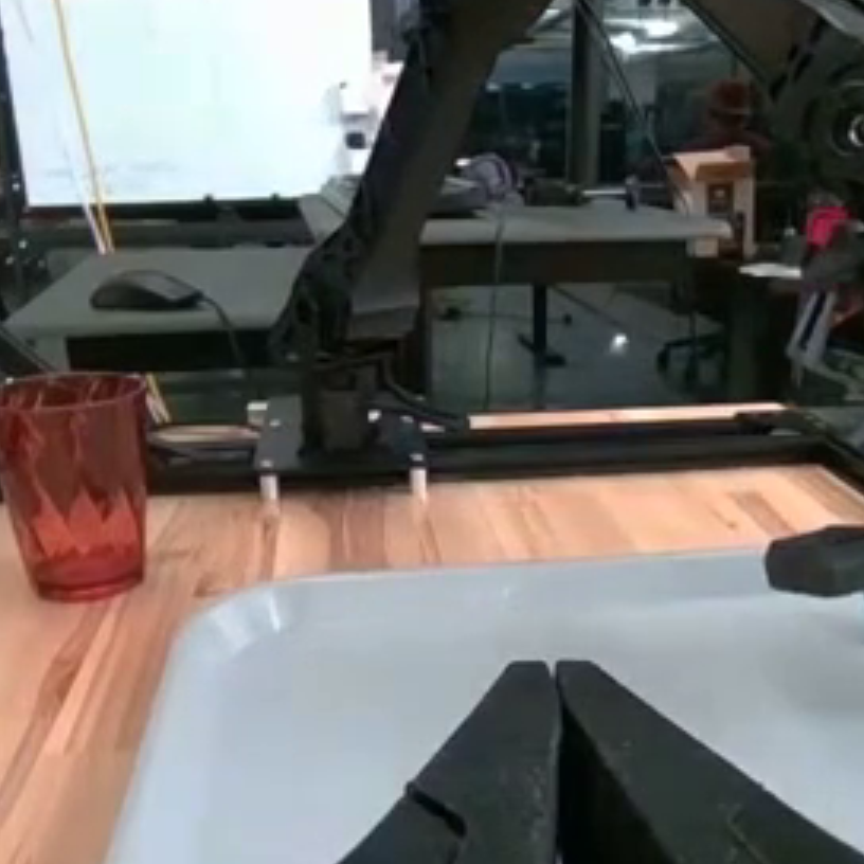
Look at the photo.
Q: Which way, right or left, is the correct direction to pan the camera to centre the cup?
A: left
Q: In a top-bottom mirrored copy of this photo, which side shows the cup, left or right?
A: left
